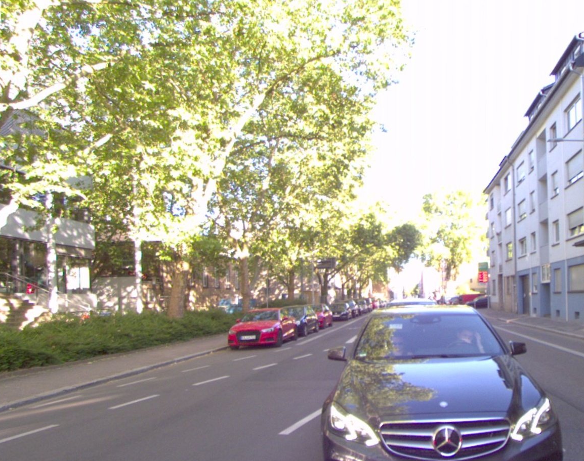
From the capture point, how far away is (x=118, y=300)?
4521 cm

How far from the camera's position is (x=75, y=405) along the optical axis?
9.26 metres

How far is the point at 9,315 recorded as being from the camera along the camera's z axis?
2121 centimetres

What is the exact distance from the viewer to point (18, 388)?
1075 centimetres

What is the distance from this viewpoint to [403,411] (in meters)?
3.06

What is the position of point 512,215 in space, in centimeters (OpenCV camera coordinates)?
(1791, -141, 3489)

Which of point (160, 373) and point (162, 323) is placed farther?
point (162, 323)

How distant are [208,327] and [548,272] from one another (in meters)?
20.0

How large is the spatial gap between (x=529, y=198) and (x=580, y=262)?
10.7 m

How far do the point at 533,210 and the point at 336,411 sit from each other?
101 ft

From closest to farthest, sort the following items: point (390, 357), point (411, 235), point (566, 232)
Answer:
1. point (390, 357)
2. point (566, 232)
3. point (411, 235)

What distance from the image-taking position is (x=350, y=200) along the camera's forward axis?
107 feet

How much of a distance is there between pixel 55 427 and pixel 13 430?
56 centimetres

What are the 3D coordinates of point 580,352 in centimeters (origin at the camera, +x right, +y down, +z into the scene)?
(843, 345, 1162)

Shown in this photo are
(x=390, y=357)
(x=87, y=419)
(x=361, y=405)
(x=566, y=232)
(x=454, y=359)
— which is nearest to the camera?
(x=361, y=405)

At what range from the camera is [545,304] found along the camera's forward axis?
26.6 meters

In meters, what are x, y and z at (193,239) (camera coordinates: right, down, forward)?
(-3.40, 0.48, 18.90)

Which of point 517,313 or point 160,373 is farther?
point 517,313

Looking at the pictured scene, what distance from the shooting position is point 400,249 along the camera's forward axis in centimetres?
5556

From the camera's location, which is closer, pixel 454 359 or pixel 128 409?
pixel 454 359

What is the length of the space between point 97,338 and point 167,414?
8.24 metres

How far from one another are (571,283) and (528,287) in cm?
1004

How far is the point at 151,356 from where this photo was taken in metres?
15.9
